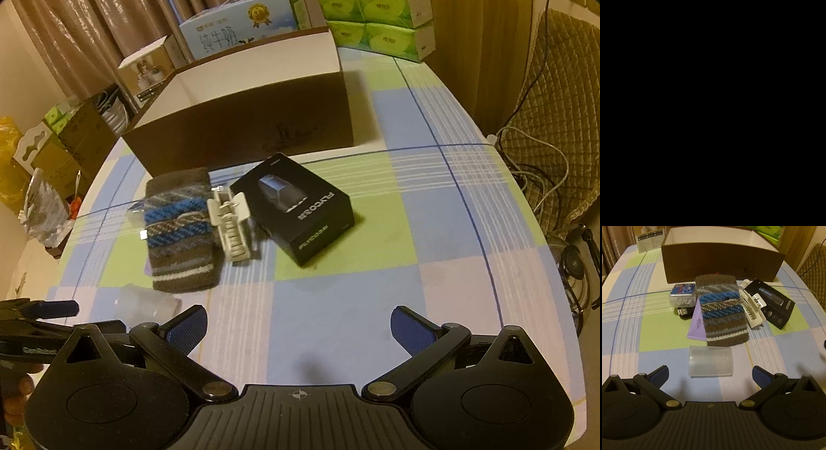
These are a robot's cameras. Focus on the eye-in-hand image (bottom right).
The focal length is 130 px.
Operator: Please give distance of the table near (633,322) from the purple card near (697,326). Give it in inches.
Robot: 6.2 in
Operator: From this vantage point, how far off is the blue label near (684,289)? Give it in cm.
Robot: 26.0 cm
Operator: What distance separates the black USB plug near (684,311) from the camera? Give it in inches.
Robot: 10.2 in
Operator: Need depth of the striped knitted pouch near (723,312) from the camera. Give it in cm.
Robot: 24.4 cm
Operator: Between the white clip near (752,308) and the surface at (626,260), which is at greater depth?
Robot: The surface at (626,260)
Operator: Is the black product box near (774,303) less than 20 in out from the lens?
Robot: Yes
